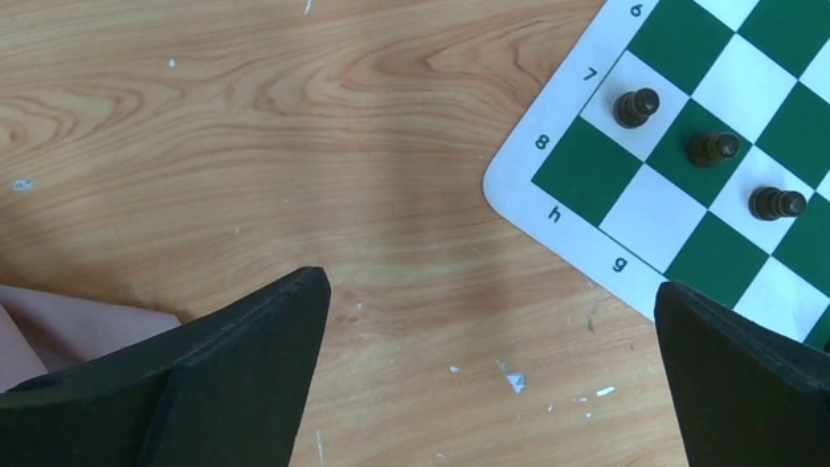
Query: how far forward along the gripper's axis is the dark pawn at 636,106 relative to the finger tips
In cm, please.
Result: About 10.7 centimeters, forward only.
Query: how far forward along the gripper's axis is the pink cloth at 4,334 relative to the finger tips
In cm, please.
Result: About 1.0 centimeters, forward only.
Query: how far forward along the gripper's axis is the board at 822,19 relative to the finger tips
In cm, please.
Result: About 16.3 centimeters, forward only.
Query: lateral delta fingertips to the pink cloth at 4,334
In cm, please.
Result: My estimate is 16.9 centimeters left.
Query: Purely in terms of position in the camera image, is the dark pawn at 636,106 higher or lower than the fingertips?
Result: In the camera image, the dark pawn at 636,106 appears higher than the fingertips.
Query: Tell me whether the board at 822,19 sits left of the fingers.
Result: no
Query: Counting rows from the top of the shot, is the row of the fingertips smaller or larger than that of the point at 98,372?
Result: The row number is smaller for the fingertips.
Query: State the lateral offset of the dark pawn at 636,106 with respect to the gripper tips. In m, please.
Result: Probably 0.059 meters right.
